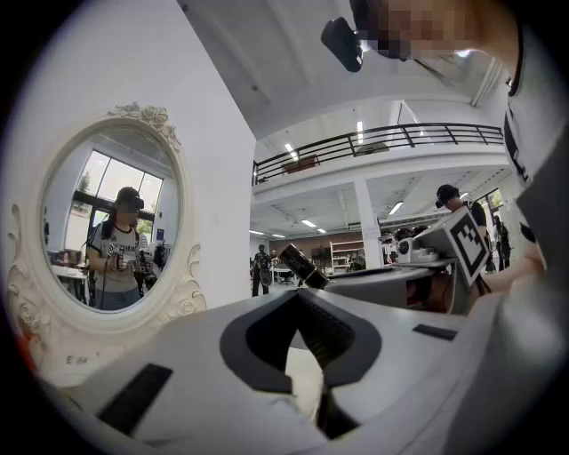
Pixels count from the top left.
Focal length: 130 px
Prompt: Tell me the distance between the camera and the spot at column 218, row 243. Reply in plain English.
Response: Approximately 57 cm.

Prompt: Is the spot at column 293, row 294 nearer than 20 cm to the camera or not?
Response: Yes.

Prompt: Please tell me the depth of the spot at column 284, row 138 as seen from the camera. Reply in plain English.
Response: Its depth is about 284 cm.

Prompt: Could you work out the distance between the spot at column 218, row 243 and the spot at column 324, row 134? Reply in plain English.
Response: I'd say 329 cm.

